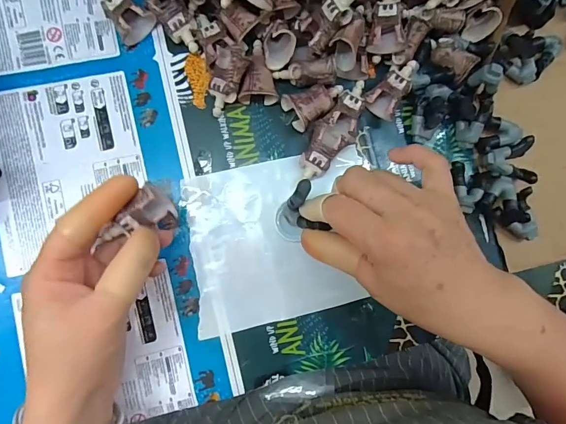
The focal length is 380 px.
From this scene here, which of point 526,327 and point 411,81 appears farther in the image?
point 411,81

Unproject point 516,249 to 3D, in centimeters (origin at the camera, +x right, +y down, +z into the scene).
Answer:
(19.3, 3.1, 31.2)

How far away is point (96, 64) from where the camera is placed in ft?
0.960

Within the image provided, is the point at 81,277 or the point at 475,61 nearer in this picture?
the point at 81,277

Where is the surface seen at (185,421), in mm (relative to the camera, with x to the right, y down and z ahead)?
(-86, 185, 335)

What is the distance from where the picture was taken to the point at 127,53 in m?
0.294

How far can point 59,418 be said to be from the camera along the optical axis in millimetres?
211

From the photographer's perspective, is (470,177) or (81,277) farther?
(470,177)

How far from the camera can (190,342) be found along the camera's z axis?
0.285m

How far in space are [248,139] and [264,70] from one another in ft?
0.177

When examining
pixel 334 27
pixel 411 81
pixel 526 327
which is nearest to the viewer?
pixel 526 327

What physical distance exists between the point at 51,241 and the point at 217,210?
4.42 inches

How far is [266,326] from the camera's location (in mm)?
294

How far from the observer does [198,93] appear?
29.8 cm

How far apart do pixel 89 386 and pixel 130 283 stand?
6.2 cm

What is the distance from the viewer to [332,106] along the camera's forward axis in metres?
0.296

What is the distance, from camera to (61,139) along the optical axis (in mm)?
286

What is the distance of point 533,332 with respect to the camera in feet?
0.713

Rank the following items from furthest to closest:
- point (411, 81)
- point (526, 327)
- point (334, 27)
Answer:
point (411, 81), point (334, 27), point (526, 327)

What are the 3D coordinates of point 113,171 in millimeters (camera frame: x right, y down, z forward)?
(-128, -30, 287)

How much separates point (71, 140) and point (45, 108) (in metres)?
0.030

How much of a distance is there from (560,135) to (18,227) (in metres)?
0.444

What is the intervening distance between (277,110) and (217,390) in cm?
22.1
